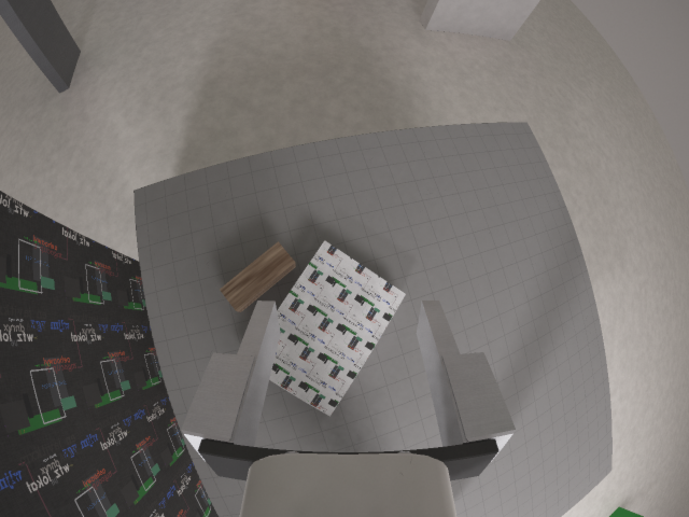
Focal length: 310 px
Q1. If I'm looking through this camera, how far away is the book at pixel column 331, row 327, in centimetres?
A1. about 44.9 centimetres

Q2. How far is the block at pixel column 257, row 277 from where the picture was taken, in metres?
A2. about 0.441 metres

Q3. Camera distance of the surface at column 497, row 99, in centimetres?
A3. about 152.3 centimetres

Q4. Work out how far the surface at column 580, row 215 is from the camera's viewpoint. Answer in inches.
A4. about 56.9 inches

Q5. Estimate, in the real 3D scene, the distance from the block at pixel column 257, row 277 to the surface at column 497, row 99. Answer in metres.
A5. about 1.791 metres

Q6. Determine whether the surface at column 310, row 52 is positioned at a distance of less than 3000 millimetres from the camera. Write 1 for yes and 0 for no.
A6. 1

